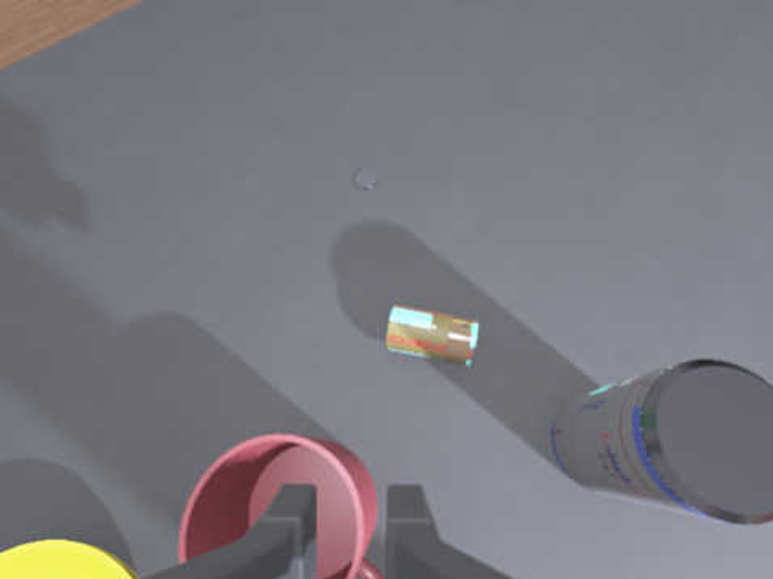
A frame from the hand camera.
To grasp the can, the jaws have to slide right.
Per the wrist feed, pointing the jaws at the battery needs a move up.
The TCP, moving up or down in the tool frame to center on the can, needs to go 0.6 centimeters up.
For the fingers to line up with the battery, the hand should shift 4.0 centimeters to the right.
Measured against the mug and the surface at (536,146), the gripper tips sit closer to the mug.
